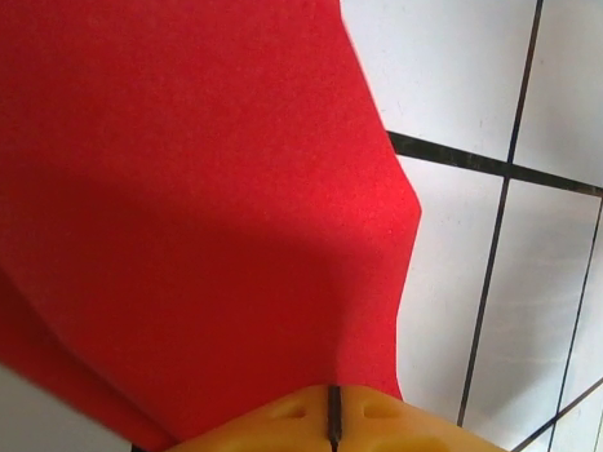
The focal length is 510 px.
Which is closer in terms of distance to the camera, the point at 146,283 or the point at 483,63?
the point at 146,283

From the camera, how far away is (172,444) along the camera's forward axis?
2.87 inches

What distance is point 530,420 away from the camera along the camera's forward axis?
193mm

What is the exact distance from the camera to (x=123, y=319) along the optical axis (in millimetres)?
65

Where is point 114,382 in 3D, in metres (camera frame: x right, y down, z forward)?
(-0.024, 0.020, 0.065)

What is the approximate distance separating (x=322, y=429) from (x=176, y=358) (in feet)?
0.076

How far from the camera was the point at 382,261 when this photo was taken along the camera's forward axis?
0.098m

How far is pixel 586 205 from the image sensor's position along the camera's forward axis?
7.58 inches

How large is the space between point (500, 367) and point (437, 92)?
98 mm

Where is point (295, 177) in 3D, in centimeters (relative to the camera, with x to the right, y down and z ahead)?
(-0.1, -0.7, 7.8)

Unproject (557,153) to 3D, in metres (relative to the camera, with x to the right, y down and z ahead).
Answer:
(0.082, -0.023, 0.159)

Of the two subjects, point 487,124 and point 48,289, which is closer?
point 48,289

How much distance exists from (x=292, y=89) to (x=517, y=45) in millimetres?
79

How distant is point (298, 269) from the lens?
0.083 m

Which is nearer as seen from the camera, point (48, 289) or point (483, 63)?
point (48, 289)

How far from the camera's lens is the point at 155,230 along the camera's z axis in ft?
0.214

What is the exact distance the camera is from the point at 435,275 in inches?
4.65

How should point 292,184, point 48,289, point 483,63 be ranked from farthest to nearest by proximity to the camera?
point 483,63
point 292,184
point 48,289

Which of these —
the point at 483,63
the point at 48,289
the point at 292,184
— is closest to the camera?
the point at 48,289

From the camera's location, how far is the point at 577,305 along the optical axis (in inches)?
8.26

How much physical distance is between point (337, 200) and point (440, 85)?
0.128 feet

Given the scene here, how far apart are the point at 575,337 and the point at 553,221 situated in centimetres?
7.7

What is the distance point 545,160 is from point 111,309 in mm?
137
